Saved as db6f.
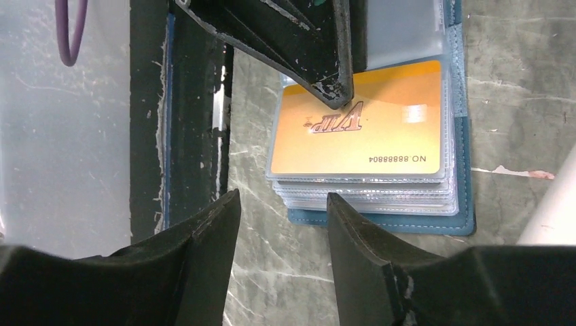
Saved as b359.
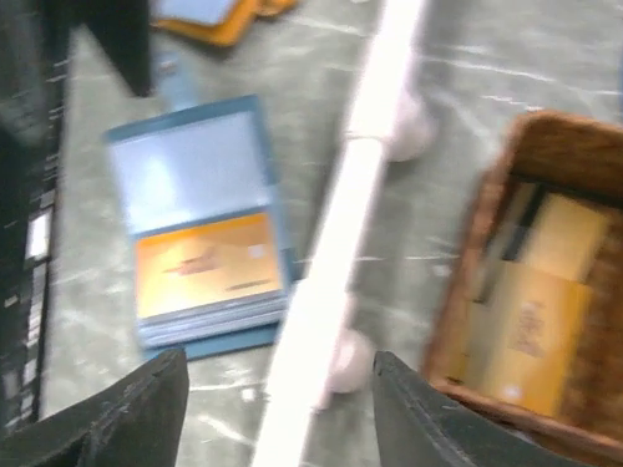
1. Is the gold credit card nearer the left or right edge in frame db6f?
right
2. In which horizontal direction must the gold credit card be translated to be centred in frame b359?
right
